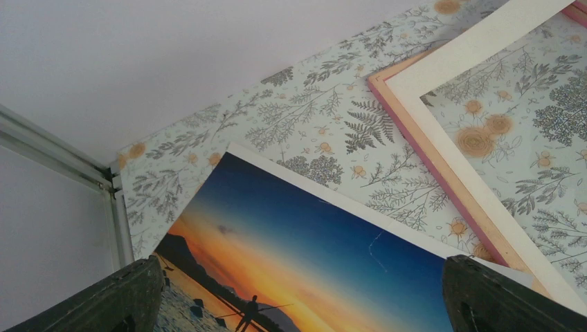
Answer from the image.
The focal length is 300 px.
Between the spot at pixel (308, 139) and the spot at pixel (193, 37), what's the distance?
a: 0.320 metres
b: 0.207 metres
b
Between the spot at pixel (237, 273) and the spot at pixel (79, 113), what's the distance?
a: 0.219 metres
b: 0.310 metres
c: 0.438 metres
b
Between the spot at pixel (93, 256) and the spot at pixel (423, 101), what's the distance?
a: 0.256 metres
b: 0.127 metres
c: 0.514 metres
c
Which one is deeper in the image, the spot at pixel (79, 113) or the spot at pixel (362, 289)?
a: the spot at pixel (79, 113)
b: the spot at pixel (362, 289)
a
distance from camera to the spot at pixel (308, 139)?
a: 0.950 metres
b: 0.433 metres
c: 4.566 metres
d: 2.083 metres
b
